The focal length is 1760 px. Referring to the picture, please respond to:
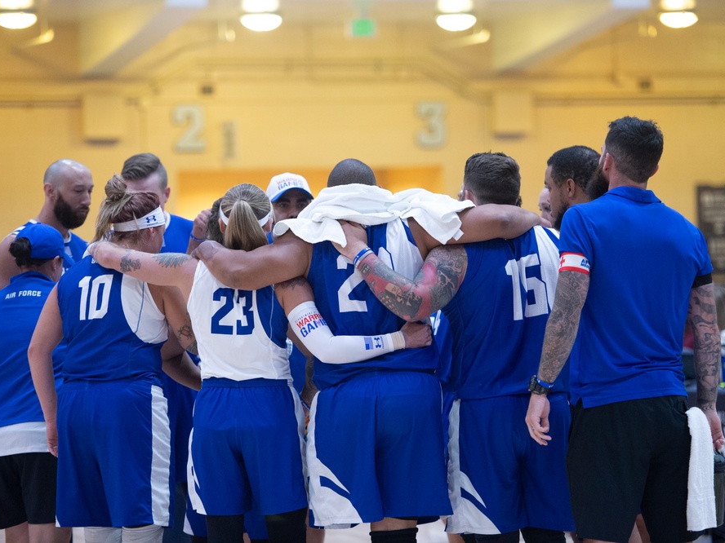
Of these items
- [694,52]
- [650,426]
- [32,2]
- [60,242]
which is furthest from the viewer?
[694,52]

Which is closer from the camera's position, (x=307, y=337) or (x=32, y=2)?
(x=307, y=337)

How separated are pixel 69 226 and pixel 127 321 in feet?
8.89

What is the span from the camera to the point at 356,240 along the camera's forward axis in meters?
5.95

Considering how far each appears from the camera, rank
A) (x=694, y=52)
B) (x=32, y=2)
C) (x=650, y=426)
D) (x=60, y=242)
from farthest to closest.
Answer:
(x=694, y=52), (x=32, y=2), (x=60, y=242), (x=650, y=426)

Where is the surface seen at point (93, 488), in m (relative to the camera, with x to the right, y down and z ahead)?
(-1.01, 0.82, 6.65)

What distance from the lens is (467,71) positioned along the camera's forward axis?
2550 cm

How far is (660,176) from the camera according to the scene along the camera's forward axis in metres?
26.3

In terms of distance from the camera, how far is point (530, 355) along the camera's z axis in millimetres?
6324

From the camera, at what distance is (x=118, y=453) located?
6.48 meters

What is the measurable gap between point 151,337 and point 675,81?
20.7 m

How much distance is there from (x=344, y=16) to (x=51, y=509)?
1750 cm

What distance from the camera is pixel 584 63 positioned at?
26.3 m

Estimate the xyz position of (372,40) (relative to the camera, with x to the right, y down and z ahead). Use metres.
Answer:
(0.15, -3.31, 25.23)

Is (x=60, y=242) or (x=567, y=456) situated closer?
(x=567, y=456)

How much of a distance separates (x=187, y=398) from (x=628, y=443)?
2892 millimetres

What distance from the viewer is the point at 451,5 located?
20.5 meters

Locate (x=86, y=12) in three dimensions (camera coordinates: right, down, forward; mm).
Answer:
(-3494, -3287, 22345)

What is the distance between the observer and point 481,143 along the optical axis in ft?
84.0

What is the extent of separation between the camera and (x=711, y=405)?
6210 millimetres

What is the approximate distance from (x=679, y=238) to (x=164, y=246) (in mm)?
3814

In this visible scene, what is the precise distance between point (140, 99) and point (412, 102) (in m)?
3.95
